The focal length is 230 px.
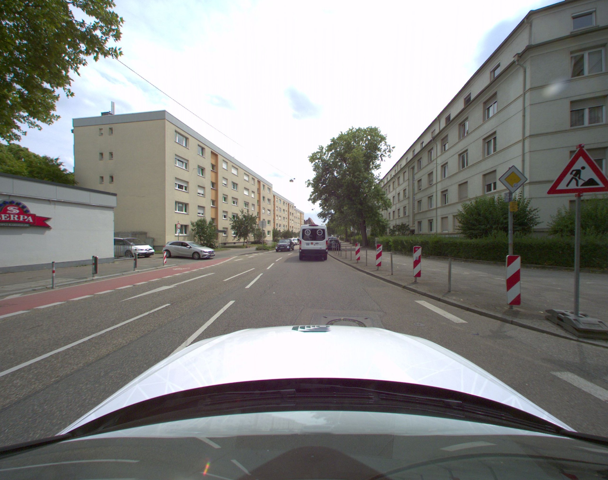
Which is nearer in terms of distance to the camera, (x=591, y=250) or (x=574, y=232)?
(x=591, y=250)

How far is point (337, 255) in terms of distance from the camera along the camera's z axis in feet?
62.2

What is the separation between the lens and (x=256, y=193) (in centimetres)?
5210

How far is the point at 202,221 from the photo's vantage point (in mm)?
30630

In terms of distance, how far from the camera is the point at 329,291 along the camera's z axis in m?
6.67

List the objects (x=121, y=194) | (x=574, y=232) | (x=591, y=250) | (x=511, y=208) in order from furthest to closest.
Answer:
(x=121, y=194) > (x=511, y=208) > (x=574, y=232) > (x=591, y=250)

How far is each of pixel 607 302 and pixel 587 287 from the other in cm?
164

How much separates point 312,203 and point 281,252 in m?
12.9

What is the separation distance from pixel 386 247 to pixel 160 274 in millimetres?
19192

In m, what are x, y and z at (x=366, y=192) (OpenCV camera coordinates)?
(7.76, -5.89, 28.59)

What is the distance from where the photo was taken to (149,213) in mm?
26410

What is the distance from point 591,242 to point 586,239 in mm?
273

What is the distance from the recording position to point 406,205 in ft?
129

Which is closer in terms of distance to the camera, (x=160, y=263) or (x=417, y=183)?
(x=160, y=263)

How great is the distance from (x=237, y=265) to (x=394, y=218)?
4117cm

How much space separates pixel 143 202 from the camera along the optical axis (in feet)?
87.0

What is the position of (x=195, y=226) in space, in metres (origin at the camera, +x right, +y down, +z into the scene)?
(-13.89, -1.74, 29.86)

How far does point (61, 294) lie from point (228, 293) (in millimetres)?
5201

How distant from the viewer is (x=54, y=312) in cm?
523

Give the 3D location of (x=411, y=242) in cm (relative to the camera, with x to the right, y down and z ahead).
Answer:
(825, 23, 1762)

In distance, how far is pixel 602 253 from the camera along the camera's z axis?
836cm

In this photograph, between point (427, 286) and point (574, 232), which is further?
point (574, 232)

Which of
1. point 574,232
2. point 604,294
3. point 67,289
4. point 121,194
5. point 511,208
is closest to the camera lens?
point 604,294
